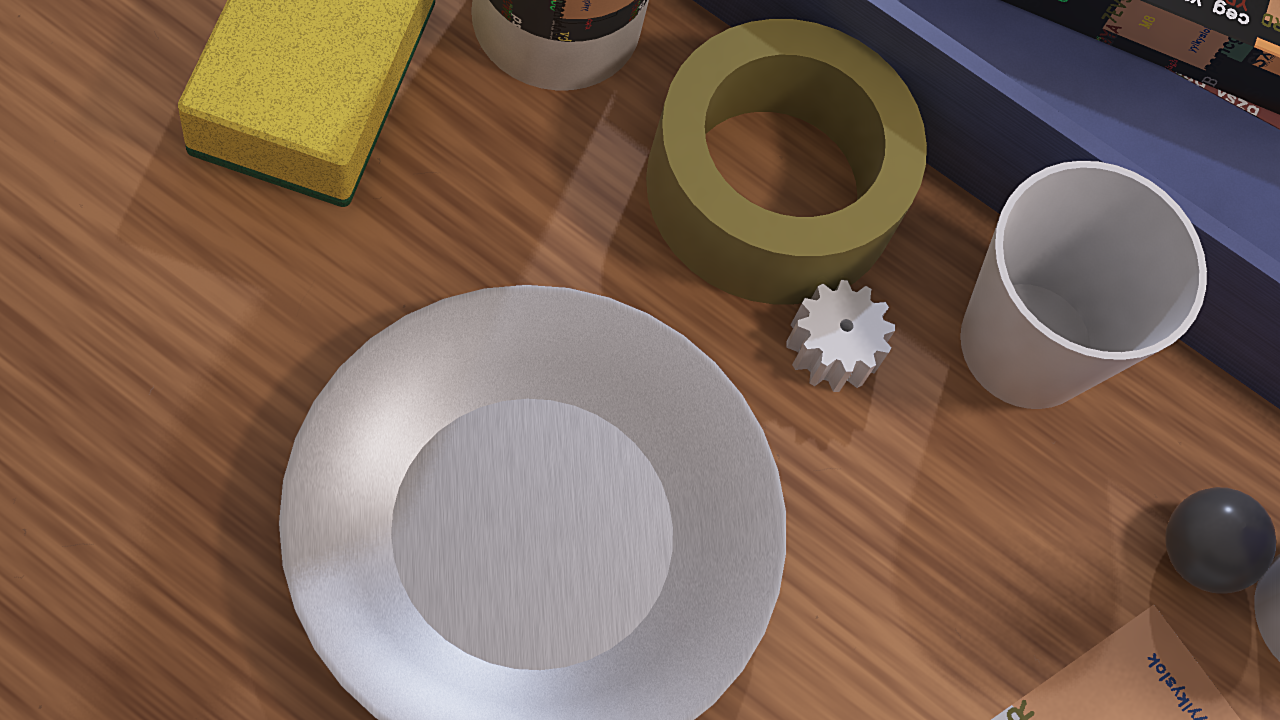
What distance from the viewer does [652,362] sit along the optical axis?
743 mm

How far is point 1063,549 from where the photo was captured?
0.76m

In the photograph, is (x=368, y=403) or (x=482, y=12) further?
(x=482, y=12)

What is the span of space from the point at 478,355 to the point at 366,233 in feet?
0.25

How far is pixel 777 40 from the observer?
2.533 ft

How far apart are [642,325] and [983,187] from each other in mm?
172

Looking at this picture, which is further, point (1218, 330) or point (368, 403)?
point (1218, 330)

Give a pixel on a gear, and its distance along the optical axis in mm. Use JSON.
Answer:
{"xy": [840, 336], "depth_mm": 752}

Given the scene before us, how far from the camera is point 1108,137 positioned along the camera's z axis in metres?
0.83

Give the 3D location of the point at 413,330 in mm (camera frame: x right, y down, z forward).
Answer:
(-90, -12, 730)

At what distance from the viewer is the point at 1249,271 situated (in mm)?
735

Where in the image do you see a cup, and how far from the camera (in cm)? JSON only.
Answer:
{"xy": [1080, 283], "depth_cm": 78.2}

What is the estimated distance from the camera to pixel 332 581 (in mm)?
693

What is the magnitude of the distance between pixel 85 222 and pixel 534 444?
20.6 centimetres

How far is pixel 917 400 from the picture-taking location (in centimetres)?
77.1

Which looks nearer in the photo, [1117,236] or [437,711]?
[437,711]

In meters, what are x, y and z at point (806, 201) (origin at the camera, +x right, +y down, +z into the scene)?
(0.073, -0.069, 0.800)

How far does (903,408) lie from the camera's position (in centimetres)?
76.9

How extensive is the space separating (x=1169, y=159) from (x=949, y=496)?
0.651 feet
